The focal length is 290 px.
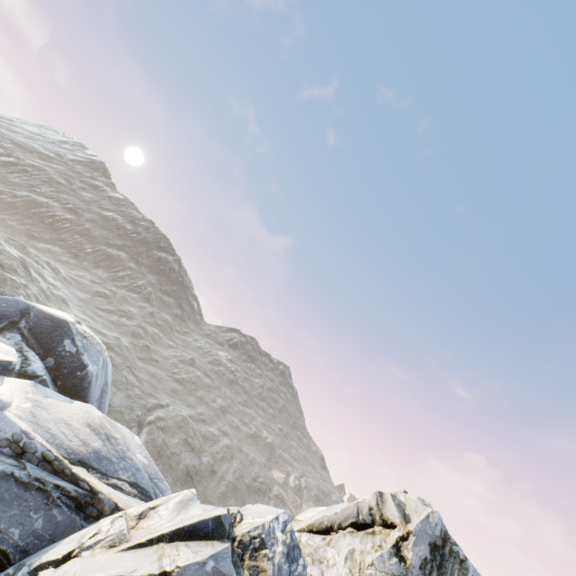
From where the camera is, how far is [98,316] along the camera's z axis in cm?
4816

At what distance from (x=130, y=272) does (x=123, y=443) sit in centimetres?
7228

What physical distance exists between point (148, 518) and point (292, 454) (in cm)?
7301

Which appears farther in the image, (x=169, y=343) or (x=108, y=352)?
(x=169, y=343)

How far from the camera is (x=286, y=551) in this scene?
20.0 feet

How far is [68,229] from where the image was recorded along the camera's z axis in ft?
225

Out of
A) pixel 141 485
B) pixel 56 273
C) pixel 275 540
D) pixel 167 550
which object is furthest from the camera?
pixel 56 273

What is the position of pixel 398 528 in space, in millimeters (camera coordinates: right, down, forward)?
(2418, 5280, 6316)

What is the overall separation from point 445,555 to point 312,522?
3.32m

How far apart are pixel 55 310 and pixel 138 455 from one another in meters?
9.72

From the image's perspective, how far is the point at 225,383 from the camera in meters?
71.0

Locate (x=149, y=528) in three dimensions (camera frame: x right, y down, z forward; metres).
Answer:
(-3.13, 5.45, 6.52)

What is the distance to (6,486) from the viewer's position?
6.16 meters

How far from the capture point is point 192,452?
35031mm

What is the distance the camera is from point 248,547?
6023mm

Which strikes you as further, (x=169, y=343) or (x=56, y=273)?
(x=169, y=343)

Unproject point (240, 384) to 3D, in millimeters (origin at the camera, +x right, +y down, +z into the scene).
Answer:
(-12951, 26518, 78938)

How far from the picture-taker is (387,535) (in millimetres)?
6418

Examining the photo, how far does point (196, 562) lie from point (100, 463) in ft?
28.4

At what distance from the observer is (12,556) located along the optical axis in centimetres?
593

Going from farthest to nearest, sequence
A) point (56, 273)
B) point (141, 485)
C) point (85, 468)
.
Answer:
point (56, 273) → point (141, 485) → point (85, 468)

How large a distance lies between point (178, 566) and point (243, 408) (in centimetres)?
6761

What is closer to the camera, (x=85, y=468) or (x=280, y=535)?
(x=280, y=535)
